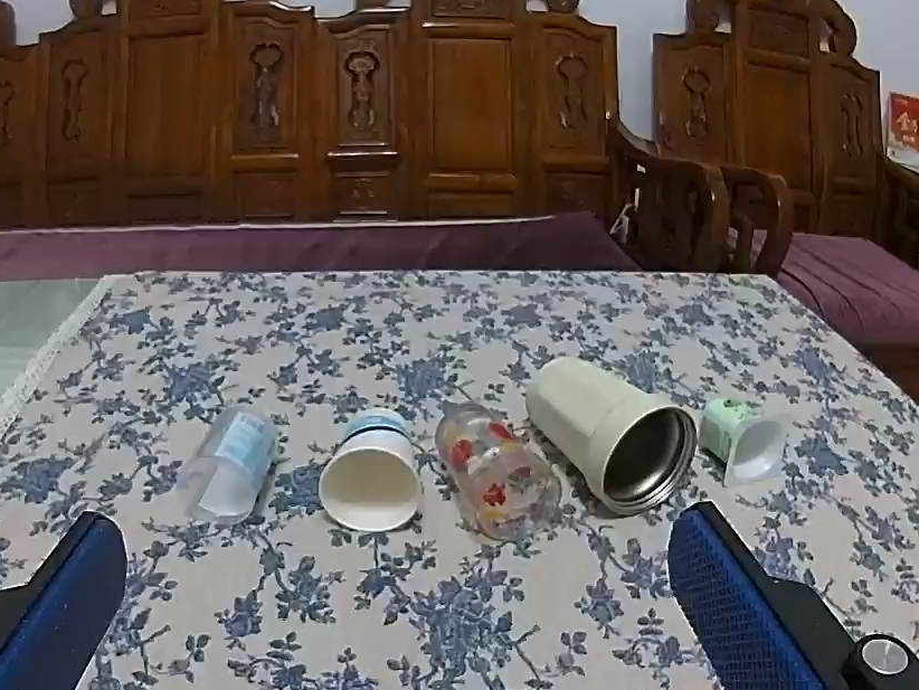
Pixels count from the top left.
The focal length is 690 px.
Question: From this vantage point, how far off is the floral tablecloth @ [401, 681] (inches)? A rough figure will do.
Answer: 14 inches

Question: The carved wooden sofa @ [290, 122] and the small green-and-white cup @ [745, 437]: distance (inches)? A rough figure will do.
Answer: 50 inches

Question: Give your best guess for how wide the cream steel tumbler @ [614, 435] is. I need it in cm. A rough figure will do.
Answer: 8 centimeters

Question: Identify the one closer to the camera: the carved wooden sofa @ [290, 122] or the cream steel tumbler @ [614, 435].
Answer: the cream steel tumbler

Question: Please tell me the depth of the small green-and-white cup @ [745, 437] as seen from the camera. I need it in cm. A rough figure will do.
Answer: 51 centimeters

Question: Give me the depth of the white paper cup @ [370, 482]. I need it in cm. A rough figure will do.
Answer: 47 centimeters

